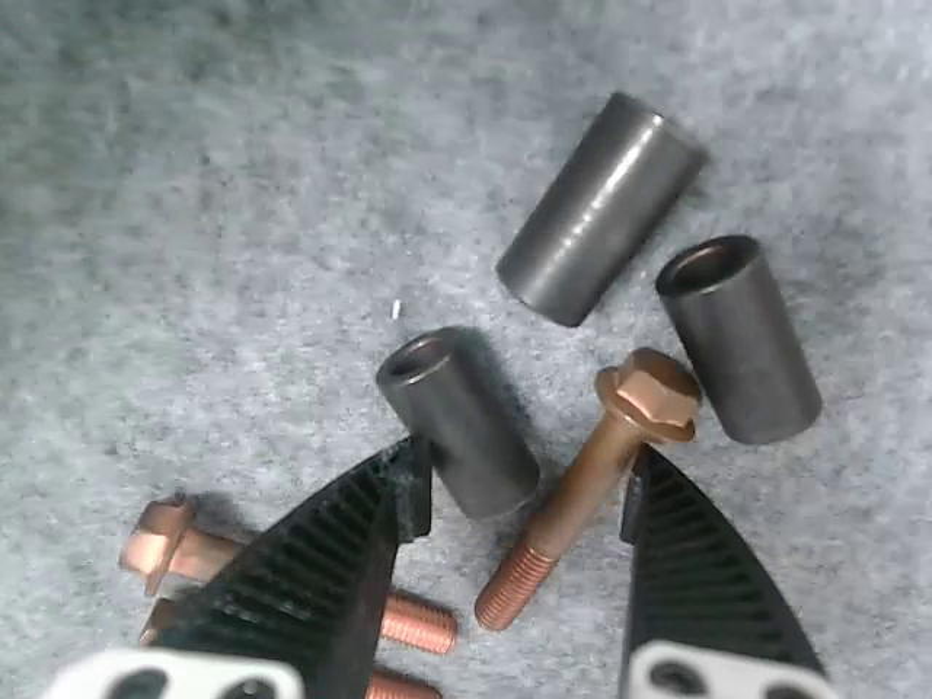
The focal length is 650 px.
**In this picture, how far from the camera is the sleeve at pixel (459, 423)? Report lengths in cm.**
11.6 cm

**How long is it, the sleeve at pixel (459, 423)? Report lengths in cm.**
3.8 cm

